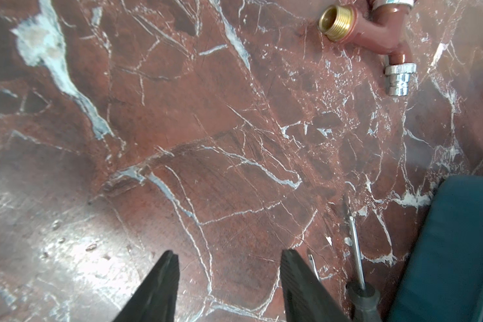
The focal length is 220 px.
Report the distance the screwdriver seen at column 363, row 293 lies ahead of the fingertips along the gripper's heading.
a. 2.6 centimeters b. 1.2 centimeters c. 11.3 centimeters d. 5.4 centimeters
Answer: d. 5.4 centimeters
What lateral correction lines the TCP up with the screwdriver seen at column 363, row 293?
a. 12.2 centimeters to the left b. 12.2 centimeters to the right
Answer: b. 12.2 centimeters to the right
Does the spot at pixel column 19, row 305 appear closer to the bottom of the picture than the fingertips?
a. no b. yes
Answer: b. yes
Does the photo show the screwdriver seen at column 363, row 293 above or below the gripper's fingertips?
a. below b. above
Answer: a. below
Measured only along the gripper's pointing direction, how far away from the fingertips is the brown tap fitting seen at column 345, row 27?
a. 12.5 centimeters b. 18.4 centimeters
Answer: a. 12.5 centimeters
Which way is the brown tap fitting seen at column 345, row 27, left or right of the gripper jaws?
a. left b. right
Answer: b. right
